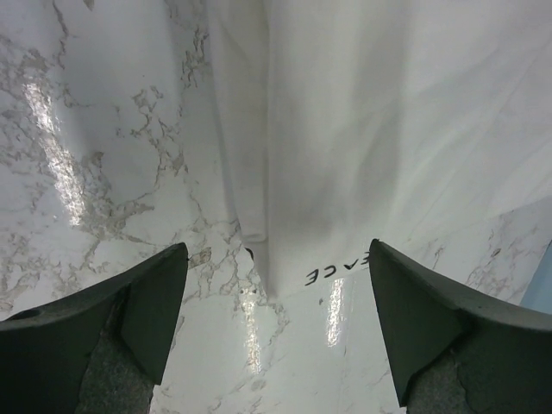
Point [298, 273] lies at roughly 167 millimeters from the camera.
Measured in 3D, the distance from point [348, 18] to point [195, 359] is 216 millimeters.
Point [195, 359] sits 226 millimeters from the camera.
Comparing point [348, 18] and point [519, 120], the smaller distance from the camera belongs to point [348, 18].
